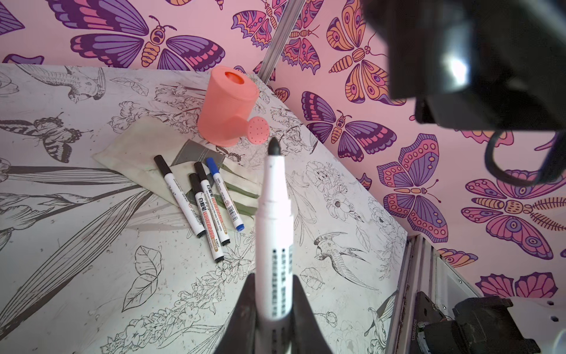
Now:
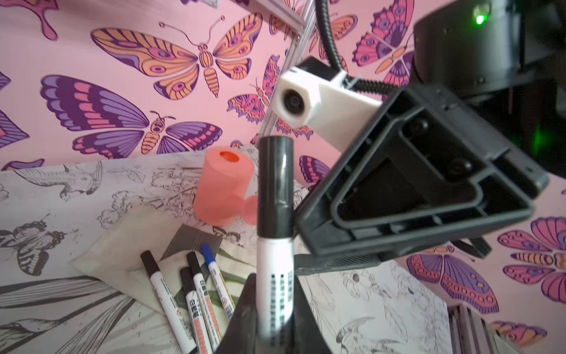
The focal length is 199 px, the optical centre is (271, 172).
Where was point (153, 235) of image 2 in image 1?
[162, 144]
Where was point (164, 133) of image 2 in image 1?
[164, 45]
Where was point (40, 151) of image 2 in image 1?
[38, 47]
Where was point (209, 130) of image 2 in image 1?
[211, 49]
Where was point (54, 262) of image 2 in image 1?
[78, 154]
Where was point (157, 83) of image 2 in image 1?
out of view
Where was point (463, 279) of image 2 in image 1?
[426, 216]
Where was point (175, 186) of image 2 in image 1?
[179, 104]
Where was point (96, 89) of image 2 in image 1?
out of view
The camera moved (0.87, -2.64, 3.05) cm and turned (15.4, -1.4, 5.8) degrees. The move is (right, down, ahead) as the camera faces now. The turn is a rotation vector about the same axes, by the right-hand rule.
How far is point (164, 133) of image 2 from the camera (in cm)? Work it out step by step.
In image 1: (164, 45)
Lens distortion: small, but non-square pixels can throw off triangulation
Depth ≈ 49.5 cm
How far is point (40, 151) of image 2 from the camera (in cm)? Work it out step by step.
In image 1: (38, 47)
Lens distortion: small, but non-square pixels can throw off triangulation
Depth ≈ 34.6 cm
